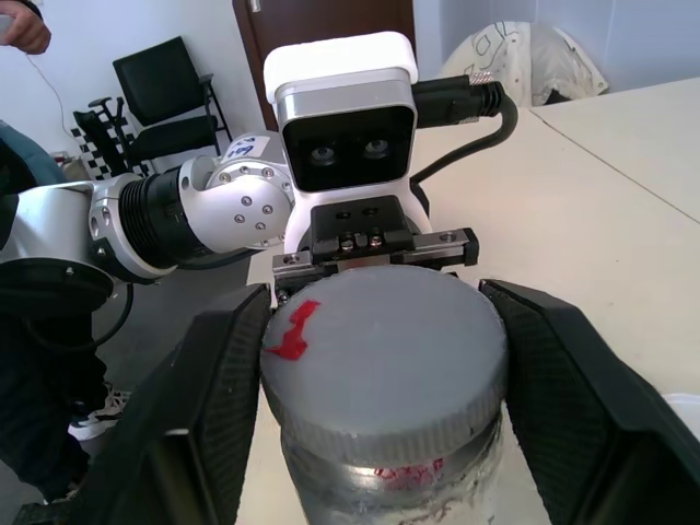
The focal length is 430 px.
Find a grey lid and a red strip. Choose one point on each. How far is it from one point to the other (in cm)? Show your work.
Grey lid: pixel (397, 380), depth ≈ 7.5 cm
Red strip: pixel (292, 347), depth ≈ 8.5 cm
Gap across the image ≈ 2.0 cm
Depth gap = 8.5 − 7.5 = 1.0 cm
Straight-line distance = √(gap across the image² + depth gap²) = √(2.0² + 1.0²) = 2.2 cm
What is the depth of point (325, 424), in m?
0.070
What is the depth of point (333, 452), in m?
0.072
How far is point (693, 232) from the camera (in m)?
0.351
